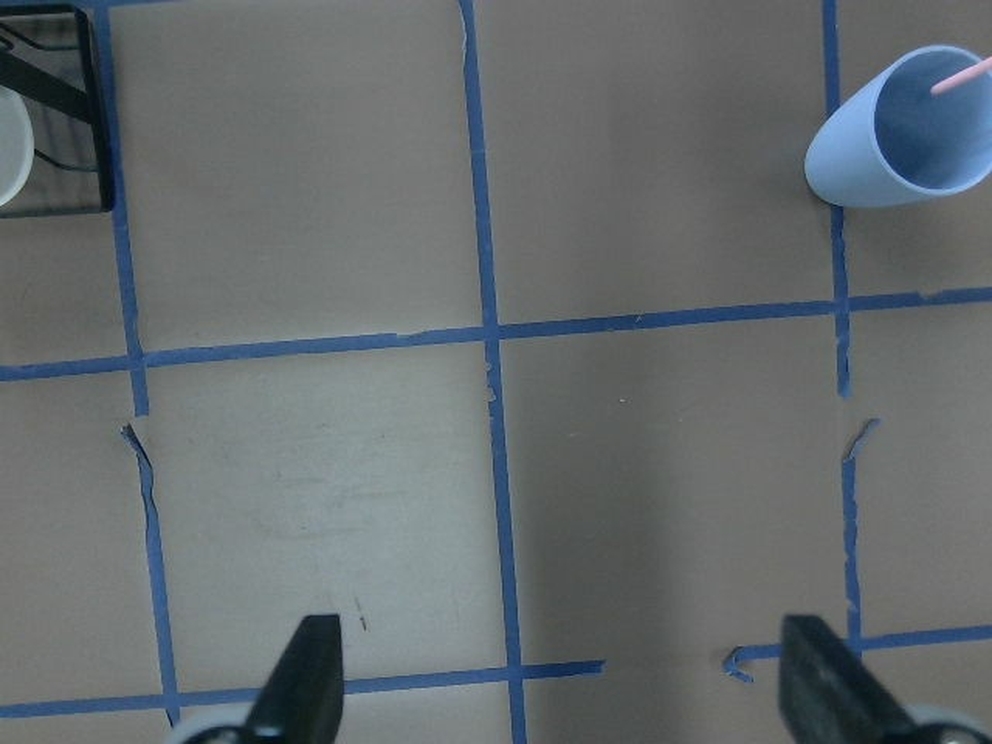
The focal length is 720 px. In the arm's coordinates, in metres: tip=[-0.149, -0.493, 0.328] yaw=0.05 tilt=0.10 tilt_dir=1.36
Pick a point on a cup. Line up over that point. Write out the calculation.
Cup: pixel (901, 146)
Going straight down, the gripper lands at: (510, 451)
Error right in the picture ≈ 0.256 m
Error up in the picture ≈ 0.195 m
Picture right, in the arm's axes = (cos(yaw), sin(yaw)) = (cos(0.05), sin(0.05)) = (0.999, 0.050)
Picture up, in the arm's axes = (-sin(yaw), cos(yaw)) = (-0.050, 0.999)
Move = error right × picture right + error up × picture up = 0.256 × (0.999, 0.050) + 0.195 × (-0.050, 0.999) = (0.246, 0.208) m
New position = tip + move = (-0.149, -0.493) + (0.246, 0.208) = (0.097, -0.285) m
Distance to move = √(0.246² + 0.208²) = 0.322 m
Lined up to begin with (within 0.02 m)? 0.322 ≥ 0.02, so no
